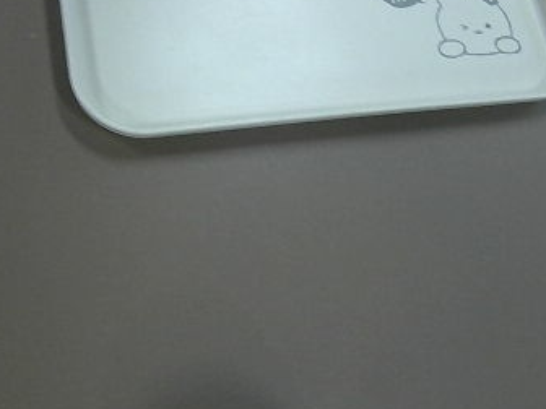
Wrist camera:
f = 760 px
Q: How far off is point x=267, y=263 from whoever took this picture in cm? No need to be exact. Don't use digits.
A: thirty-seven centimetres
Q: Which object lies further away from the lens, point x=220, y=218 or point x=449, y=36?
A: point x=449, y=36
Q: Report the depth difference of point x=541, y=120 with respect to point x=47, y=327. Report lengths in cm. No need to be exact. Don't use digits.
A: twelve centimetres
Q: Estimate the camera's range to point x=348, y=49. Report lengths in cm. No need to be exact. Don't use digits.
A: forty-three centimetres
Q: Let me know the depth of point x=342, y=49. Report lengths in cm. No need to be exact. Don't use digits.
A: forty-two centimetres
